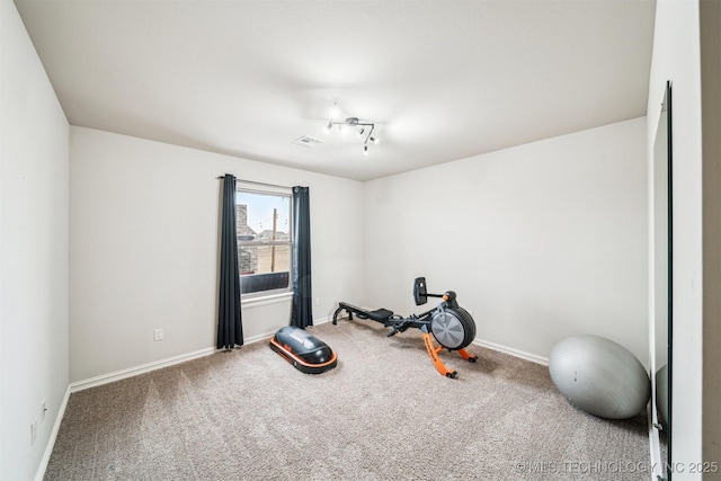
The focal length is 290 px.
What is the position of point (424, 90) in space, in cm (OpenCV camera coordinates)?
(46, -108, 207)

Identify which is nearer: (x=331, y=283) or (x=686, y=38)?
(x=686, y=38)

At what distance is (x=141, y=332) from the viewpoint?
3012 mm

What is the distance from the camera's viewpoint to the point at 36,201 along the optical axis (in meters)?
1.71

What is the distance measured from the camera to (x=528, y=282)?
10.7 feet

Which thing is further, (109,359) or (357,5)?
(109,359)

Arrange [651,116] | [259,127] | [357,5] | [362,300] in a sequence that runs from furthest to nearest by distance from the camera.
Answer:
1. [362,300]
2. [259,127]
3. [651,116]
4. [357,5]

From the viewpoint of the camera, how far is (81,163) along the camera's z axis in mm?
2689

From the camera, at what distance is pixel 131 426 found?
2.16 meters

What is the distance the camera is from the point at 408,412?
2305mm

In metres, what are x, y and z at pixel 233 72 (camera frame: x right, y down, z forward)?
(-0.82, -1.08, 1.85)

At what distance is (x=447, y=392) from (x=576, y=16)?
2.74 metres

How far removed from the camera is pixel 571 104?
2.30 meters

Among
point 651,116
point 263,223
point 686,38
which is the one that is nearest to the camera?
point 686,38

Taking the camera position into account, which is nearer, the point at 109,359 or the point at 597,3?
the point at 597,3

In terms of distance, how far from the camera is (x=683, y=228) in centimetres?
71

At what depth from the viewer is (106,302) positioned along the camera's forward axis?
2822 mm

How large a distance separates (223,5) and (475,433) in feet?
9.73

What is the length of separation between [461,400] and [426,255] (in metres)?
2.15

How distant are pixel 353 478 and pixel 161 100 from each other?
2934 mm

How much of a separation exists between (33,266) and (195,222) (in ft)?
5.82

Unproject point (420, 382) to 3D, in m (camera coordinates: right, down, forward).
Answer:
(0.58, 1.37, 2.77)

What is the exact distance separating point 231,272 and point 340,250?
1.88 meters
